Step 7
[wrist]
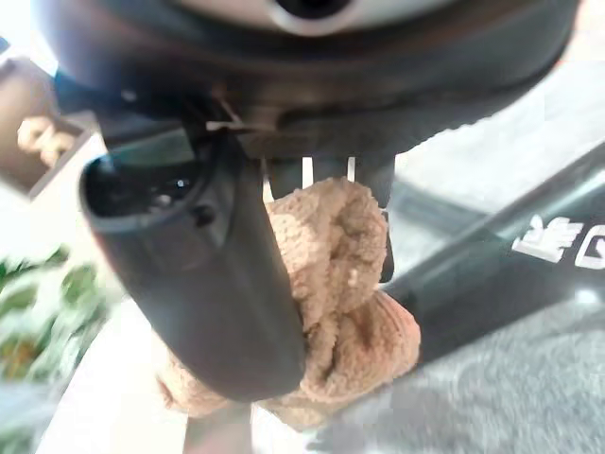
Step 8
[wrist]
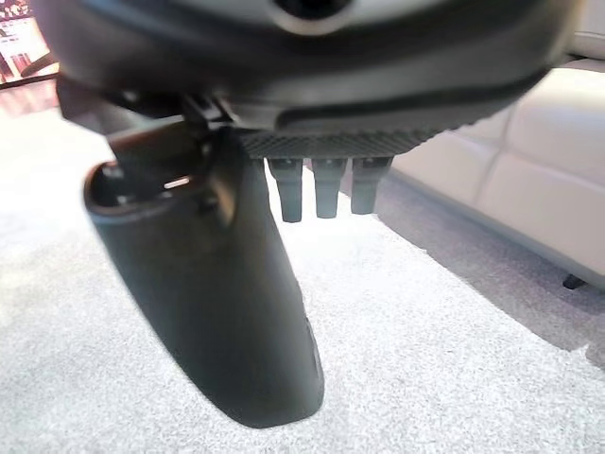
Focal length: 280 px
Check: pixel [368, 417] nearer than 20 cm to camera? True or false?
false
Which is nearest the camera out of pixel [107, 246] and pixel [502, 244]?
pixel [107, 246]
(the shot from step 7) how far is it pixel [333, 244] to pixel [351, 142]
~3.4 cm
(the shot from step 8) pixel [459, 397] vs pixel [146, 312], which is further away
pixel [459, 397]
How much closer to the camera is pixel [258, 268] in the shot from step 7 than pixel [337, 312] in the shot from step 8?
48.9 cm
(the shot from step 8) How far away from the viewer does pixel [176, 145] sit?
~6.0 cm
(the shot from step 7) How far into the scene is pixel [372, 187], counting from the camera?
~10.4 cm
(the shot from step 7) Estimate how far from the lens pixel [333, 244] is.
~9.1 cm
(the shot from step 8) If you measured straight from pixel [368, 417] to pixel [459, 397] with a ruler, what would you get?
~13.7 cm
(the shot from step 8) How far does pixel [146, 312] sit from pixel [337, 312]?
~51.5 cm
